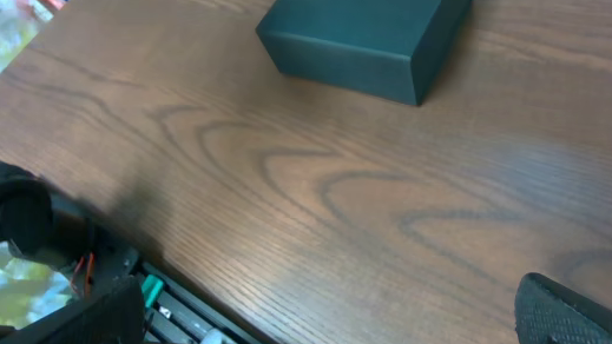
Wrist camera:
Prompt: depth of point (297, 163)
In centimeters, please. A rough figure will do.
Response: About 45 cm.

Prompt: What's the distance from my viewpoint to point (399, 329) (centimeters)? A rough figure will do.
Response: Close to 34 cm.

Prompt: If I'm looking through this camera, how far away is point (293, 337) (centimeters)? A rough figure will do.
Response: Roughly 37 cm.

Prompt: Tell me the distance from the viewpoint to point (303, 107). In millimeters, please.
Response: Close to 487 mm.

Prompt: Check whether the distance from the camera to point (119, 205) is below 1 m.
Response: Yes.

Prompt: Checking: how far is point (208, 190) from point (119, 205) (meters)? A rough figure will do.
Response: Approximately 0.14 m.

